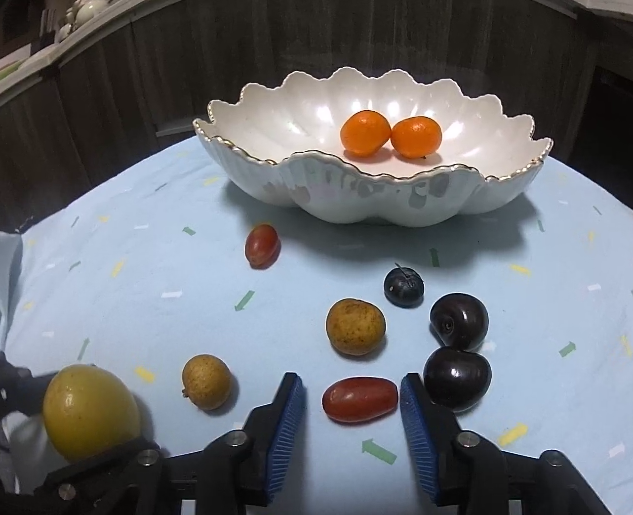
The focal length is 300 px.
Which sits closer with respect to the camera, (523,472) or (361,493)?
(523,472)

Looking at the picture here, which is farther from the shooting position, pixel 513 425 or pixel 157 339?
pixel 157 339

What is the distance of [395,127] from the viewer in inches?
9.89

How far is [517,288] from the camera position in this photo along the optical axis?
15.1 cm

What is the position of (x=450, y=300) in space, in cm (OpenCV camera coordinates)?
(6.1, 1.8, 12.8)

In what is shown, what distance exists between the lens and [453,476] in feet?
0.175

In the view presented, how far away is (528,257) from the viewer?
17.0cm

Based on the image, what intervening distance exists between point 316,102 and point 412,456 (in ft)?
1.133

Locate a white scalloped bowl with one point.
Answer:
[347, 195]

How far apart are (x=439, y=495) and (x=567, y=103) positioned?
0.724 m

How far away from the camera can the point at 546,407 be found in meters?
0.096

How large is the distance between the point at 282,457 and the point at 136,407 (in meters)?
0.076

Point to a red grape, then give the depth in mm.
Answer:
(261,245), 177 mm

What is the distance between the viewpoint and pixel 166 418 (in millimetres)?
113

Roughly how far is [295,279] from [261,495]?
0.400 ft

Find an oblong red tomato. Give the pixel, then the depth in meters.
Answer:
(360,400), 0.105 meters

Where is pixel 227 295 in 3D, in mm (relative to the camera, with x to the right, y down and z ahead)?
(-50, 20, 165)

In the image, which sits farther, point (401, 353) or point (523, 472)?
point (401, 353)

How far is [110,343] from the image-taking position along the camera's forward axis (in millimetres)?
145

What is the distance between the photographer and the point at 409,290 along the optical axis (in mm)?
147
